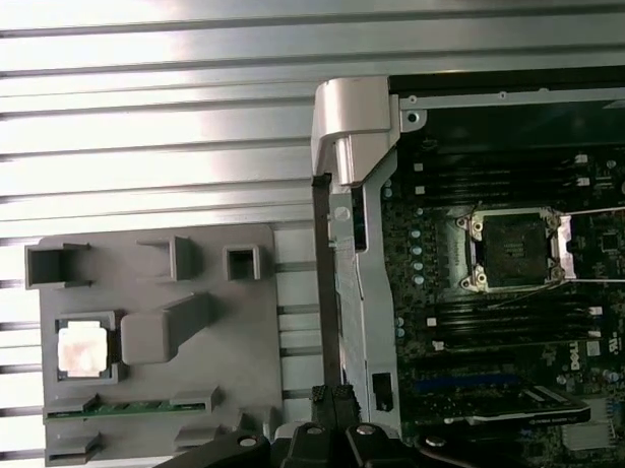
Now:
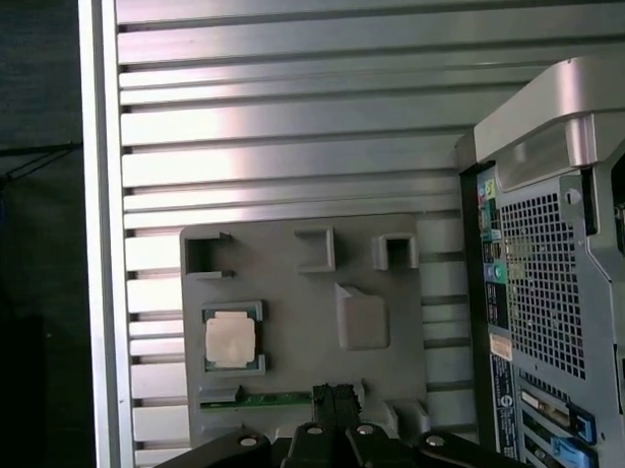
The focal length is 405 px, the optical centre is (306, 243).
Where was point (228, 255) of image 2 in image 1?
[86, 265]
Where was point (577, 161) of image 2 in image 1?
[343, 180]
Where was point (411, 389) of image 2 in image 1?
[266, 396]
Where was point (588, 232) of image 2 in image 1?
[358, 249]
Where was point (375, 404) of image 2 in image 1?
[229, 411]
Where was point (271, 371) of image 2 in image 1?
[127, 379]
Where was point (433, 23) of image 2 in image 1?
[295, 36]
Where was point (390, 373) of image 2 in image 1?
[246, 381]
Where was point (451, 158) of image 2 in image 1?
[309, 169]
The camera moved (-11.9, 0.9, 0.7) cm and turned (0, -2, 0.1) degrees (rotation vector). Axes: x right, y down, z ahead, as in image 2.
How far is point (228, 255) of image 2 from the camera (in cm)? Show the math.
Same point in image 1: (86, 265)
Lens distortion: small
Corrected for the turn = (86, 265) rotated by (0, 2, -0.1) degrees = (104, 265)
Shift in x = 104 − 228 = -124 px
Pixels from centre = 104 − 306 = -202 px
Depth = (focal length × move right − pixels from centre × move ahead) / shift = (405 × (-11.9) − (-202) × 0.7) / (-124) = (-4819.5 − (-141.4)) / (-124) = -4678.1 / (-124) = 37.7 cm
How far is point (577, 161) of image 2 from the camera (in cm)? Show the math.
Same point in image 1: (343, 180)
Lens distortion: small
Corrected for the turn = (343, 180) rotated by (0, 2, -0.1) degrees = (357, 180)
Shift in x = 357 − 577 = -220 px
Pixels from centre = 357 − 306 = 51 px
Depth = (focal length × move right − pixels from centre × move ahead) / shift = (405 × (-11.9) − 51 × 0.7) / (-220) = (-4819.5 − 35.7) / (-220) = -4855.2 / (-220) = 22.1 cm
